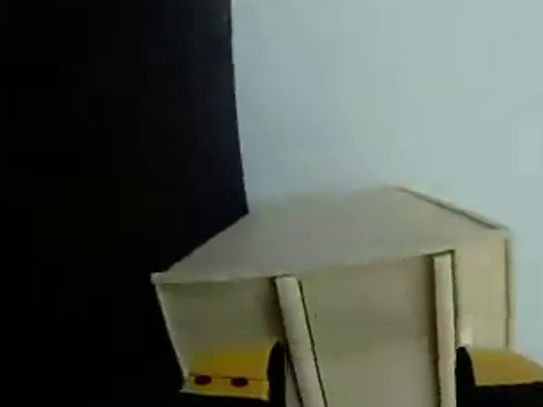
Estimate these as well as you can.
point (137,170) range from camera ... 6.0 inches.
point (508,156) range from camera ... 12.1 inches.
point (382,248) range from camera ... 5.6 inches.
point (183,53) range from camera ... 8.3 inches.
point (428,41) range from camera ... 12.1 inches.
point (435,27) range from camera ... 12.0 inches.
